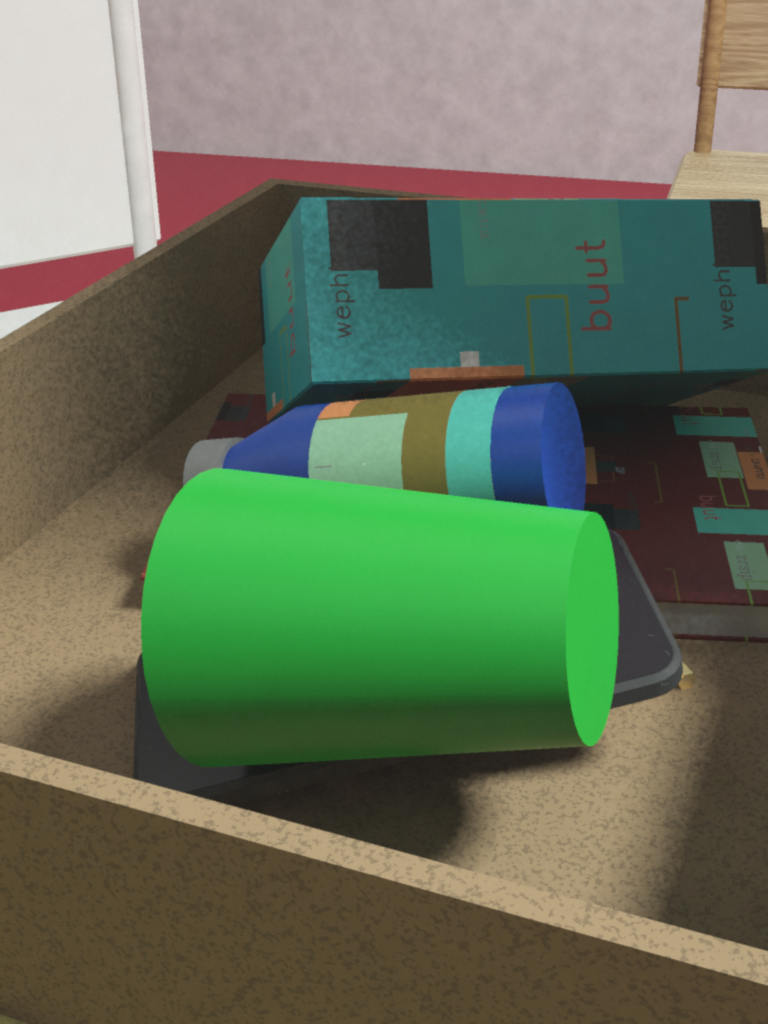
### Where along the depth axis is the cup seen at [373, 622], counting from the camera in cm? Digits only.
29.0

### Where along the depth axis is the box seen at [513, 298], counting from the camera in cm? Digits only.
45.2

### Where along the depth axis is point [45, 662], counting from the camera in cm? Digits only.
41.3

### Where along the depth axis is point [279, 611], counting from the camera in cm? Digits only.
29.6

